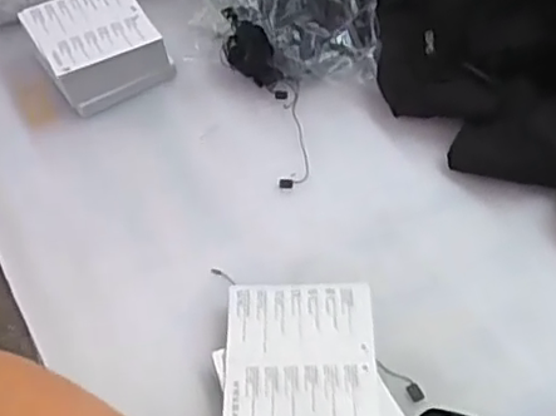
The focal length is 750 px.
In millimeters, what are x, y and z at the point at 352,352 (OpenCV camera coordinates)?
(45, 87, 464)

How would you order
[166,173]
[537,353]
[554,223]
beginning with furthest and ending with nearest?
[166,173] > [554,223] > [537,353]

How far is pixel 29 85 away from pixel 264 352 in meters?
0.330

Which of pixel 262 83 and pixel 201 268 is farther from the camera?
pixel 262 83

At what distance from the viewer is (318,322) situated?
47.7cm

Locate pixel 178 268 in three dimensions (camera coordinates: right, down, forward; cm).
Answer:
(-6.9, 4.2, 53.2)

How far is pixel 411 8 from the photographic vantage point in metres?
0.646

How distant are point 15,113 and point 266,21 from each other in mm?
225

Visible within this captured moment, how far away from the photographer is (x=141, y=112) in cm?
62.6

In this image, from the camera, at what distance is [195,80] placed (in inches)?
24.85

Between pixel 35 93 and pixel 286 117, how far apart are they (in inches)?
8.49

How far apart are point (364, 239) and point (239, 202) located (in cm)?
9.9

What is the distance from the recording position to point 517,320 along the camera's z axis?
1.625ft

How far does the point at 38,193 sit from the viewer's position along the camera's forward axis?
0.584 metres

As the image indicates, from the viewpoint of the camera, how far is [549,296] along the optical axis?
0.501m

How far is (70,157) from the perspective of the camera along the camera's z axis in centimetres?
60.8

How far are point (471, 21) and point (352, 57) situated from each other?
103 mm

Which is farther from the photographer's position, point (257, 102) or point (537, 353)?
point (257, 102)

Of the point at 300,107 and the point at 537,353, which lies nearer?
the point at 537,353

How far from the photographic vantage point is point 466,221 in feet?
1.788

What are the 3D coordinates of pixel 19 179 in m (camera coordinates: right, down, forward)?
(-0.203, -0.023, 0.593)

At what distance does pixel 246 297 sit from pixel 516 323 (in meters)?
0.176

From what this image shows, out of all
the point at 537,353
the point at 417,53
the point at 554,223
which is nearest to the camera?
the point at 537,353
